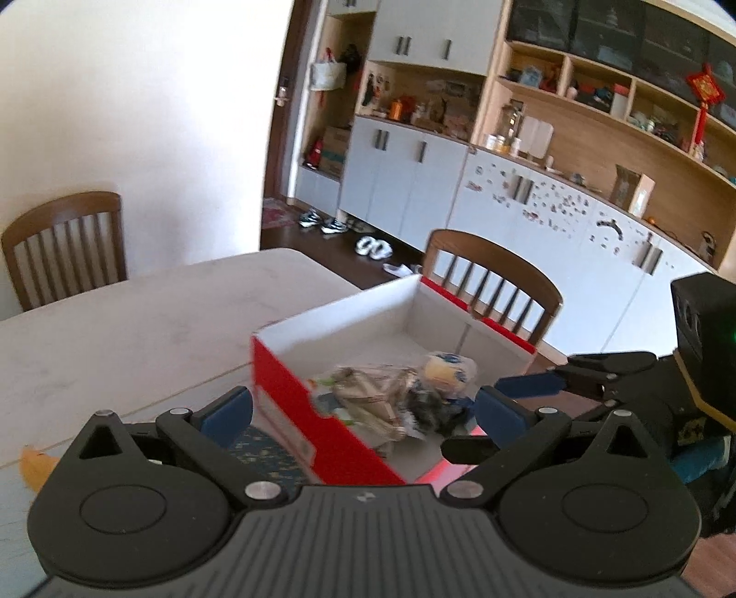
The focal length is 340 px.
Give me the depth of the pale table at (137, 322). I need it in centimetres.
Around 45.2 centimeters
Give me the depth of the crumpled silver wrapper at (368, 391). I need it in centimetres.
Around 33.2 centimeters
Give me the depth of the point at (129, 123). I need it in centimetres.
Around 80.4 centimeters
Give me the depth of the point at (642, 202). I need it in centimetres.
Around 127.5 centimeters
